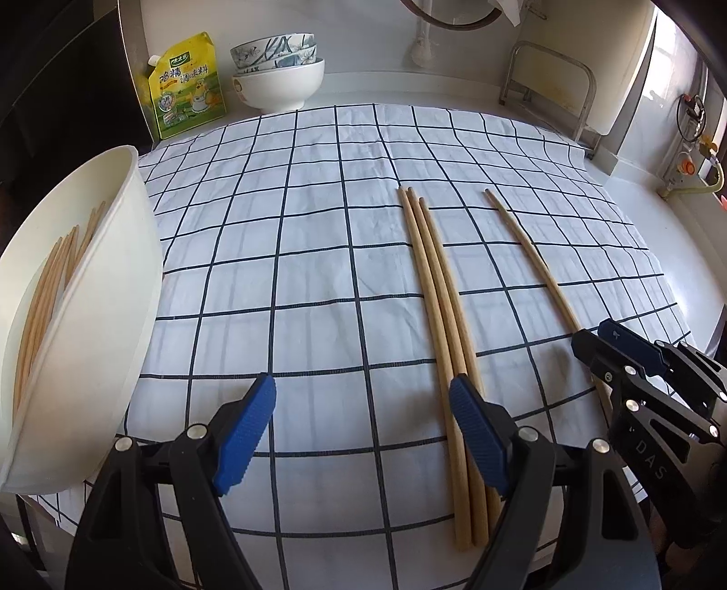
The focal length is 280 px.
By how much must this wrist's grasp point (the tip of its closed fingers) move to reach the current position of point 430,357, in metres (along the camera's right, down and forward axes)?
(0.033, -0.008, 0.003)

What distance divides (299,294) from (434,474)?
0.116 meters

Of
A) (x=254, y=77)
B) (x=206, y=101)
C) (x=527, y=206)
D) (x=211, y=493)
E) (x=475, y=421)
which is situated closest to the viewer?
(x=211, y=493)

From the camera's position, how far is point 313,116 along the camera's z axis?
27.2cm

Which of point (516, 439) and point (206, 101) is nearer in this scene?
point (516, 439)

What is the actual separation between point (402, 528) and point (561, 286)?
0.594ft

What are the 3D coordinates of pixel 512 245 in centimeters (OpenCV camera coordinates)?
(10.9, -4.3, 18.0)

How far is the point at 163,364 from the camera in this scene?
0.127m

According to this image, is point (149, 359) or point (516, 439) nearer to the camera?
point (516, 439)

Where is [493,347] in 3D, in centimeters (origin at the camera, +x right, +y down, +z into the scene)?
(7.1, 2.3, 13.8)

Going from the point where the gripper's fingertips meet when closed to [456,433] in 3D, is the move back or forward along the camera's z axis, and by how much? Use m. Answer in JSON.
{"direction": "back", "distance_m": 0.019}

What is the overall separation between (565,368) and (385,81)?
0.506 meters

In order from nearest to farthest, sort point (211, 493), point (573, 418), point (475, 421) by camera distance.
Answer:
1. point (211, 493)
2. point (475, 421)
3. point (573, 418)

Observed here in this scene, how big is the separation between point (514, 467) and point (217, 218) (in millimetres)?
234

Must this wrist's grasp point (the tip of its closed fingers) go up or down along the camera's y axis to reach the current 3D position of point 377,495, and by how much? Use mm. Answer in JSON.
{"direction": "down", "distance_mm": 47}

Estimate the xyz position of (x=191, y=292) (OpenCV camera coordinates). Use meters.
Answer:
(-0.110, -0.007, 0.154)

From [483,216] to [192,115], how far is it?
461 millimetres

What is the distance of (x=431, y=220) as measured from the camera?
18.5 cm

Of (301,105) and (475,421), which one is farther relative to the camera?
(301,105)

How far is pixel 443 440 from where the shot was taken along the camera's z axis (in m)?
0.112

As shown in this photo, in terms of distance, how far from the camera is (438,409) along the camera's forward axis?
0.120m

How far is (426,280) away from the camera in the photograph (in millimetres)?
155

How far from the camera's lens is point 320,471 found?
0.104m

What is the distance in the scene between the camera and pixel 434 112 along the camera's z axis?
0.901 ft

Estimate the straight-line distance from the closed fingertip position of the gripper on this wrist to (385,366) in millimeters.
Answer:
12

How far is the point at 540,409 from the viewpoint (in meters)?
0.118

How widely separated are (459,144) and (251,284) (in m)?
0.268
